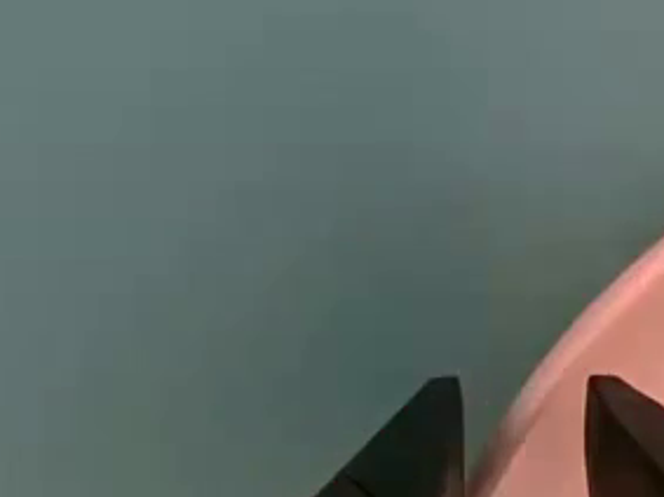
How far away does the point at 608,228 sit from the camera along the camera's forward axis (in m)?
0.11

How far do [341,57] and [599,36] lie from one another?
38 millimetres

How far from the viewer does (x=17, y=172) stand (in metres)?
0.11

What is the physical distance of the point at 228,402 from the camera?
117 mm

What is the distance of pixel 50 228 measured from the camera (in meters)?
0.12

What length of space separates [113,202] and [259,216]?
0.066 ft

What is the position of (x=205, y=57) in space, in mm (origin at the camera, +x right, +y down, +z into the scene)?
(-17, -26, 112)

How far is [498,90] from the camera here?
0.11 m

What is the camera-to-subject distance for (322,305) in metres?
0.12

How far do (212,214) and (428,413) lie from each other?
4.5 centimetres

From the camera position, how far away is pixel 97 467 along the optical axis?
0.12 m

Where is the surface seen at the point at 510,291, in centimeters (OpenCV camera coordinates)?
(2.8, 0.7, 11.5)

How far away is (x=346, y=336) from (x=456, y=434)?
3.4 cm

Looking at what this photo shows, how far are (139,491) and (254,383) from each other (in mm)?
24

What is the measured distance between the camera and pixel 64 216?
0.375 ft

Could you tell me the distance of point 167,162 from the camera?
11.3 cm

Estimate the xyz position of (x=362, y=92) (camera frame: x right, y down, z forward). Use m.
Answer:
(0.005, -0.022, 0.112)

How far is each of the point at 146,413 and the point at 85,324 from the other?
16mm
